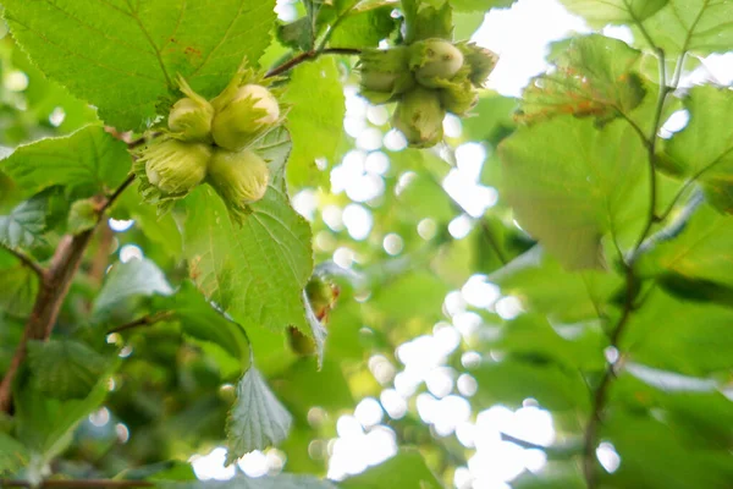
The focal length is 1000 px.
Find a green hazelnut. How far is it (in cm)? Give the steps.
Location: (175, 165)
Opposite edges: (141, 161), (208, 163)
Apparent size = sqrt((208 - 141)^2 + (163 - 161)^2) = 67 px
Actual size: about 1.9 cm
Depth = focal length * actual size / apparent size = 1000 * 1.9 / 67 = 28.4 cm
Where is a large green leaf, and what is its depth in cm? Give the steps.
Location: (253, 251)
Opposite edges: (258, 143), (260, 324)
Apparent size = sqrt((260 - 258)^2 + (324 - 143)^2) = 181 px
Actual size: about 5.6 cm
Depth = focal length * actual size / apparent size = 1000 * 5.6 / 181 = 30.9 cm
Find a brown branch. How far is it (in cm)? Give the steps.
Location: (308, 58)
Opposite edges: (265, 75), (359, 49)
Apparent size = sqrt((359 - 265)^2 + (75 - 49)^2) = 98 px
Actual size: about 3.1 cm
Depth = focal length * actual size / apparent size = 1000 * 3.1 / 98 = 31.6 cm
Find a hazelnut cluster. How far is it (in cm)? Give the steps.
Location: (211, 146)
Opposite edges: (145, 199), (274, 95)
Apparent size = sqrt((274 - 145)^2 + (199 - 95)^2) = 166 px
Actual size: about 4.7 cm
Depth = focal length * actual size / apparent size = 1000 * 4.7 / 166 = 28.3 cm
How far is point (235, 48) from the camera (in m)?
0.282
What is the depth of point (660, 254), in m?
0.333
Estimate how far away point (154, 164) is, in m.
0.279
